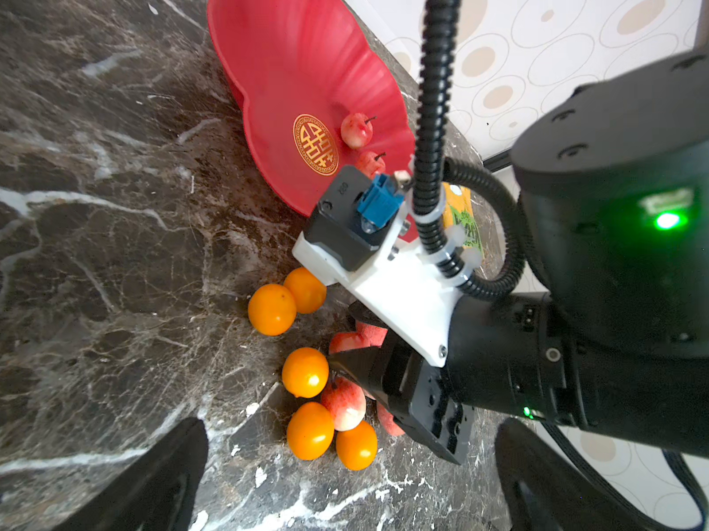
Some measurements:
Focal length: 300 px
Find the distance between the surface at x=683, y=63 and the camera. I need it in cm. 7.9
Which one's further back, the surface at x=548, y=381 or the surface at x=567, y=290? surface at x=548, y=381
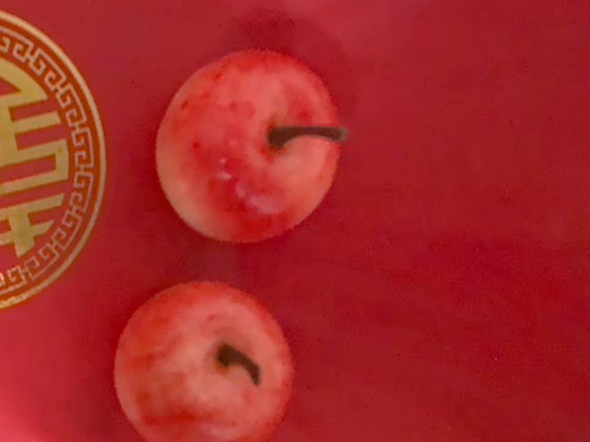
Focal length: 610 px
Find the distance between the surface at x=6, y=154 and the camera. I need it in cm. 12.2
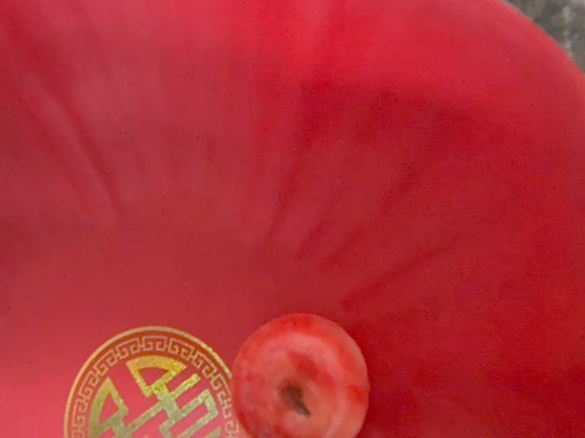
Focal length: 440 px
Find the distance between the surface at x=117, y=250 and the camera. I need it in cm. 14.3
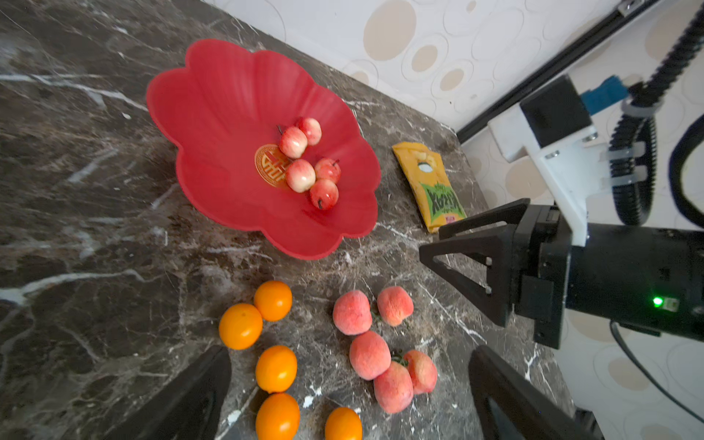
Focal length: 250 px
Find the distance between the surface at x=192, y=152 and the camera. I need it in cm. 21.6
